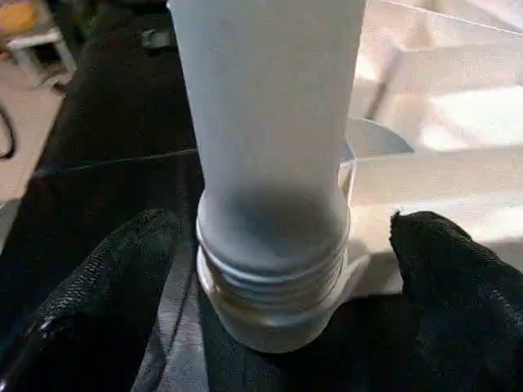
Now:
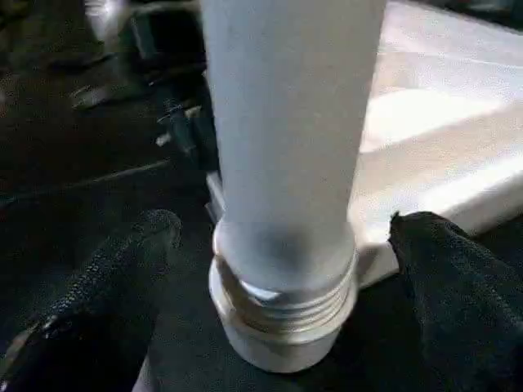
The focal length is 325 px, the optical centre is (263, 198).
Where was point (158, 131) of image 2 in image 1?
hidden
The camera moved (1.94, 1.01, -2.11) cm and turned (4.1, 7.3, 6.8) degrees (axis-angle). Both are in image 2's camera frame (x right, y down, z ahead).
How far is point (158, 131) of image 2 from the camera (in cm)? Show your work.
In image 1: hidden, so can't triangulate
Estimated depth ~ 29.5 cm
